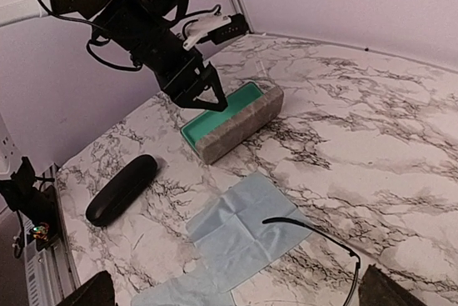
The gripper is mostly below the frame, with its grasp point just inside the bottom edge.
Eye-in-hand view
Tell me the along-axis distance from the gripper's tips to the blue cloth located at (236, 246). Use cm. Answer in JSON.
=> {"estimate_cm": 18.9}
